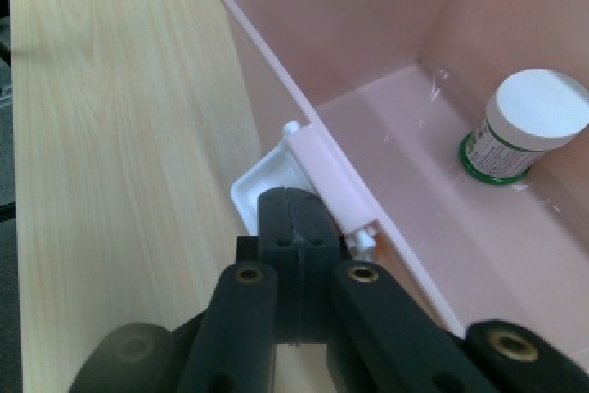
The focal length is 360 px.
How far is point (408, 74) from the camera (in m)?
0.252
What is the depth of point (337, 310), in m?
0.070
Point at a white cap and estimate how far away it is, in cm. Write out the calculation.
Position in the image: (540, 110)
Edges: (507, 141), (570, 78)
Span in pixels = √((570 − 507)² + (141 − 78)²) = 89 px
Physical span ≈ 4.4 cm
Distance = focal length × physical span ÷ span in pixels = 360 × 4.4 ÷ 89 = 17.8 cm
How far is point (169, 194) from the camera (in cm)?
24.2
